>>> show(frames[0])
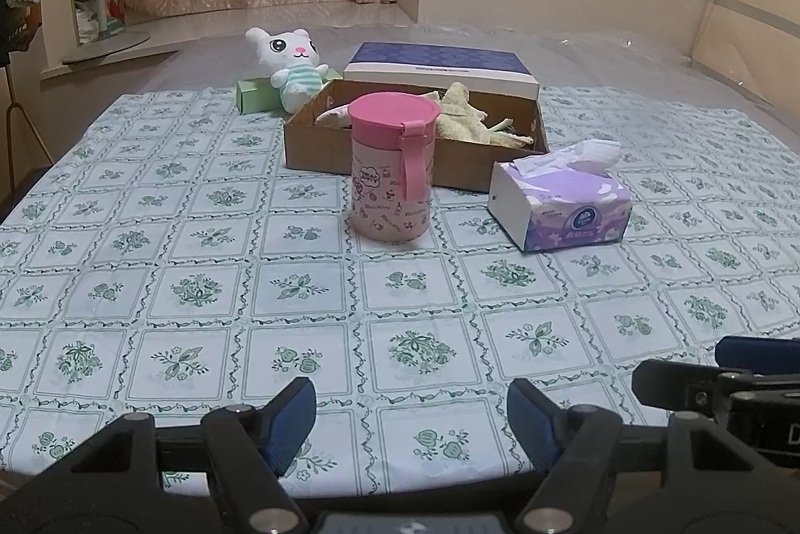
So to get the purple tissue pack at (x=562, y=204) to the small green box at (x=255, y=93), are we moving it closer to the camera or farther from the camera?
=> Farther
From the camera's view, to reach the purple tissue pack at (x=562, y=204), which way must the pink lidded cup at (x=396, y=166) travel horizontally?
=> Right
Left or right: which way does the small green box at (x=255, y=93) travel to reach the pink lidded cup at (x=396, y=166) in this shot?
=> Right
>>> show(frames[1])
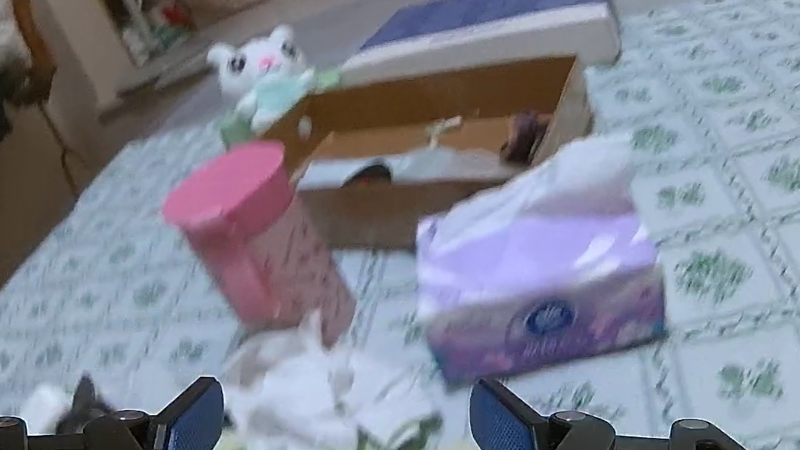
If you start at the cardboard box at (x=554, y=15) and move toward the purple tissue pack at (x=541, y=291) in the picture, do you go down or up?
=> Down
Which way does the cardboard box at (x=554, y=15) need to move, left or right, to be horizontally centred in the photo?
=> Left
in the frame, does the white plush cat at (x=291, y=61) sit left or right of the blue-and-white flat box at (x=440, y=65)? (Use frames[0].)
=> Left
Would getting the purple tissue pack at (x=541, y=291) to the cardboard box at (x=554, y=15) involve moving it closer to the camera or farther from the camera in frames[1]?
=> Farther
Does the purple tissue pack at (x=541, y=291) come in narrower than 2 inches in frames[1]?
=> No
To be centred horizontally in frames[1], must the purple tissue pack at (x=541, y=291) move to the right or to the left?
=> Left
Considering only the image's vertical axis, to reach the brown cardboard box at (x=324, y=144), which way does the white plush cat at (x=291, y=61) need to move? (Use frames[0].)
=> Down
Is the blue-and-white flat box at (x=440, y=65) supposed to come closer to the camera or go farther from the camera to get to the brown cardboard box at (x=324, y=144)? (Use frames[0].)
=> Closer
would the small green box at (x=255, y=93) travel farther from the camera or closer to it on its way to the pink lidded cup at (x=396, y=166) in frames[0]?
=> Closer
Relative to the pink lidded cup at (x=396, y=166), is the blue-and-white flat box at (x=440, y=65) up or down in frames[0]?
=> Up
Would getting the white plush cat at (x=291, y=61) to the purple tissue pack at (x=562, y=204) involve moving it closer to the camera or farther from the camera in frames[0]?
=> Closer
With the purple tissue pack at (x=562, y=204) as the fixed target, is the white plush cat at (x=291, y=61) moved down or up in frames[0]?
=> Down
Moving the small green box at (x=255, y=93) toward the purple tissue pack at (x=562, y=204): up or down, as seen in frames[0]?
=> Down
